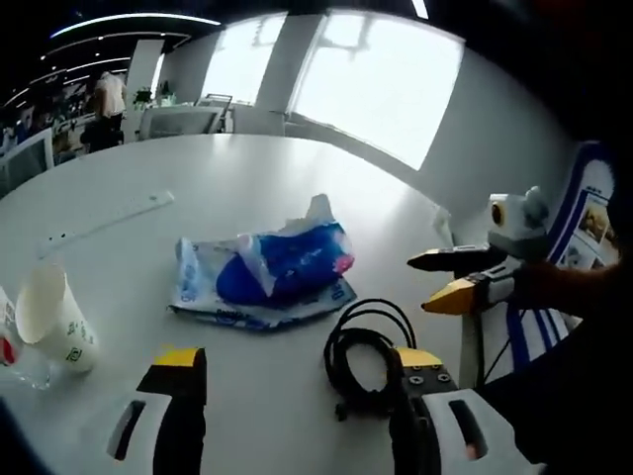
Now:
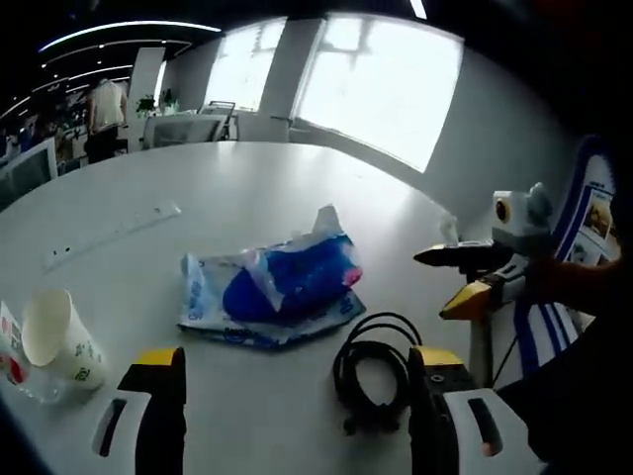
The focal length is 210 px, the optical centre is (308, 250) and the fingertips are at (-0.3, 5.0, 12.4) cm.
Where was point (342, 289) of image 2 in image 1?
[333, 276]
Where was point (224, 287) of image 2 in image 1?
[217, 271]
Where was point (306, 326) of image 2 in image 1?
[297, 309]
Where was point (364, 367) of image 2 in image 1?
[354, 353]
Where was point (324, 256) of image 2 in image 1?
[316, 243]
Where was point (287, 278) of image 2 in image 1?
[279, 262]
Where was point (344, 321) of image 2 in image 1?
[336, 306]
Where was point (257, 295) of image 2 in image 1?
[249, 279]
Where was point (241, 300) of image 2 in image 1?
[234, 283]
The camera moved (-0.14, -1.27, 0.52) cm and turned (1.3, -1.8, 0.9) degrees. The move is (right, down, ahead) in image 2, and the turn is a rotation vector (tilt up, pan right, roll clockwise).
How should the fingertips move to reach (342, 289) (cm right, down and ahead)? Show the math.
Same point in image 1: (333, 276)
Lens distortion: too large to triangulate
Estimated depth ≈ 25.2 cm
Right of the camera = (x - centre x) * depth / focal length = (342 - 308) * 25.2 / 210 = 4.1 cm
Down from the camera = (y - centre y) * depth / focal length = (289 - 250) * 25.2 / 210 = 4.7 cm
Offset = (right, down, depth) - fingertips = (4.1, 4.7, 25.2) - (-0.3, 5.0, 12.4) = (4.4, -0.3, 12.8) cm
Between the fingers? no
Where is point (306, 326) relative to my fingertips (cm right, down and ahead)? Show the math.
Same point in image 1: (297, 309)
Lens distortion: too large to triangulate
Estimated depth ≈ 22.9 cm
Right of the camera ≈ -0.3 cm
Down from the camera ≈ 8.6 cm
Offset = (right, down, depth) - fingertips = (-0.3, 8.6, 22.9) - (-0.3, 5.0, 12.4) = (0.0, 3.6, 10.5) cm
Between the fingers? no
